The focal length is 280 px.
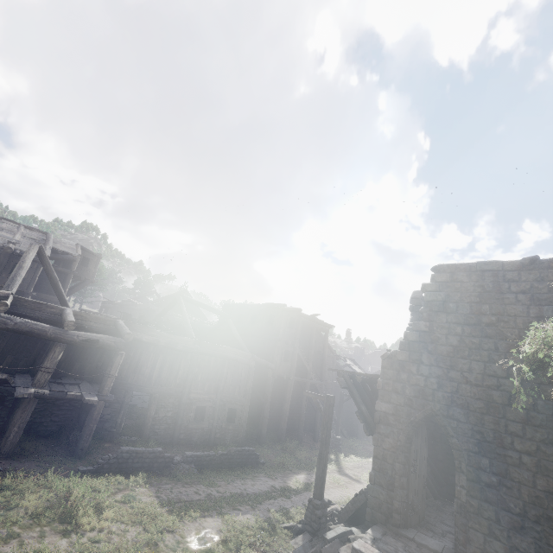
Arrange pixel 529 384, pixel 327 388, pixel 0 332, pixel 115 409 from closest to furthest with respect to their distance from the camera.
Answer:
pixel 529 384 → pixel 0 332 → pixel 115 409 → pixel 327 388

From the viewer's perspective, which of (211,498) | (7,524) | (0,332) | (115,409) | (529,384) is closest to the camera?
(7,524)

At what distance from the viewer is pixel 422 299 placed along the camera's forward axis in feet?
51.2

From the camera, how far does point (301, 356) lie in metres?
24.6

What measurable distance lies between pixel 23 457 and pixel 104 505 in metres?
4.42

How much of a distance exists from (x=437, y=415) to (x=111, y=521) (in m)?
10.7

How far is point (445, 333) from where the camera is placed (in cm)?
1054

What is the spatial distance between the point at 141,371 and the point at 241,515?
8616mm

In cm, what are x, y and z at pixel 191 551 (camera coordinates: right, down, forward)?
(-230, 745, 748)

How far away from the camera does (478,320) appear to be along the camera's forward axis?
10039 millimetres

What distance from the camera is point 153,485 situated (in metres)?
10.2

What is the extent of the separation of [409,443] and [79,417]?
14342mm

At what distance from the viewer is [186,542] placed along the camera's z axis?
775 cm

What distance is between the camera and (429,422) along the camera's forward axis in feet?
47.4

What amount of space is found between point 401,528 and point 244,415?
1162 cm

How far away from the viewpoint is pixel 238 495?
437 inches

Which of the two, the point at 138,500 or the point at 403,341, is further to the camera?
the point at 403,341

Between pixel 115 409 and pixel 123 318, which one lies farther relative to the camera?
pixel 123 318

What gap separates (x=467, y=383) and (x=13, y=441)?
16.1 meters

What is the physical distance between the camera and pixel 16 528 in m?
6.55

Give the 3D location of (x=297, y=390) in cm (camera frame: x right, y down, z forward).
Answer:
(207, 1117, 2698)

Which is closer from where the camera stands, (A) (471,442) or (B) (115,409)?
(A) (471,442)

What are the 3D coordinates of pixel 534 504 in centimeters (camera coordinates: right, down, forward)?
(731, 645, 783)
